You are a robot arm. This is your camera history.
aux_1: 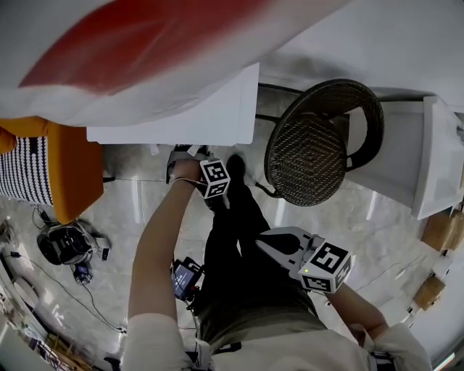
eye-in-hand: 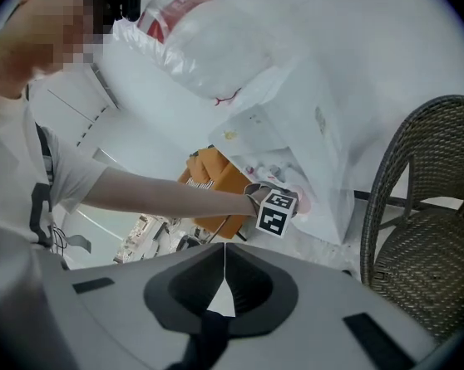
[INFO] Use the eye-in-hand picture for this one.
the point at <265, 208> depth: 0.26 metres
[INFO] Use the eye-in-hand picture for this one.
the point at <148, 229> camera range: 2.77 metres
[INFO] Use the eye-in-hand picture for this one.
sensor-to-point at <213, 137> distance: 0.36 metres
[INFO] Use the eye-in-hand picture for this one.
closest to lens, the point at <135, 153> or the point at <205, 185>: the point at <205, 185>
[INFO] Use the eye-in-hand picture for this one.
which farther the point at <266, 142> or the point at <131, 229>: the point at <131, 229>
